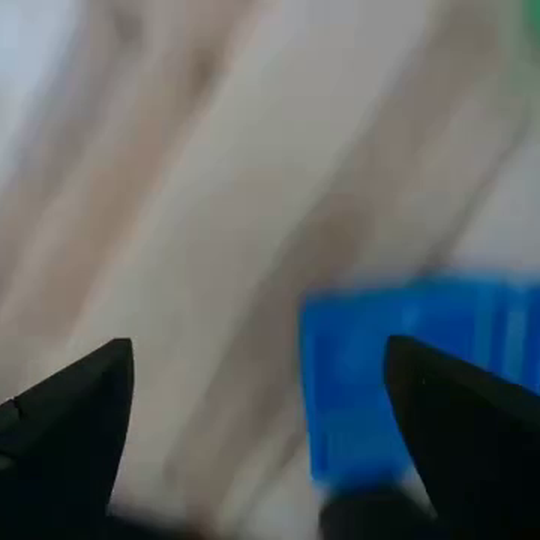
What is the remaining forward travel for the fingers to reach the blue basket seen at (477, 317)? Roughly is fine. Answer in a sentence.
It's 20 cm.
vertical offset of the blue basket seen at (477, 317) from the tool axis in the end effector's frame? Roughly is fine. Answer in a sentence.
Move the gripper 8 cm down.
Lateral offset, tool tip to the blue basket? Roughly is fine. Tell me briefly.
Best guess: 16 cm right.
